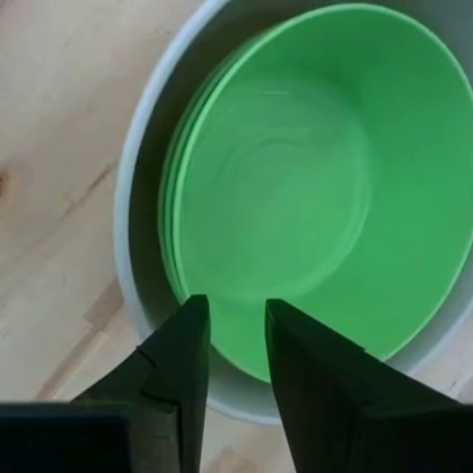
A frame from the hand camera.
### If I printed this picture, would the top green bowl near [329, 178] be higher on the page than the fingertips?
yes

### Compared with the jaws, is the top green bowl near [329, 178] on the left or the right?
right

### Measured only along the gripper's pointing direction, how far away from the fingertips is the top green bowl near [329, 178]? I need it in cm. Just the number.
7.2

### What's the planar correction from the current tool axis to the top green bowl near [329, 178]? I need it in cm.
right: 4.1 and up: 2.1

